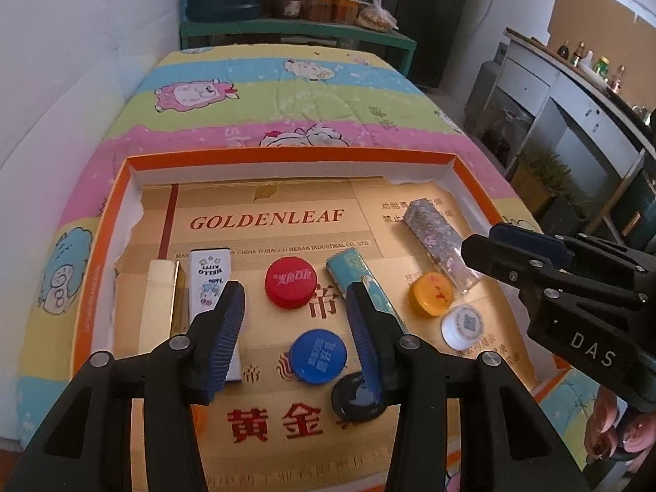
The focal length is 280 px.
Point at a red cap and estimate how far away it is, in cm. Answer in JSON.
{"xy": [291, 278], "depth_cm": 15.7}
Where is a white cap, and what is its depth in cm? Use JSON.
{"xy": [462, 325], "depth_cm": 14.5}
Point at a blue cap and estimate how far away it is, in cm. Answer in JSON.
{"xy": [319, 354], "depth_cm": 13.0}
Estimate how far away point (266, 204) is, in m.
0.213
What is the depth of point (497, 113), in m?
1.139
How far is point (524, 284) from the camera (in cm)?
9.2
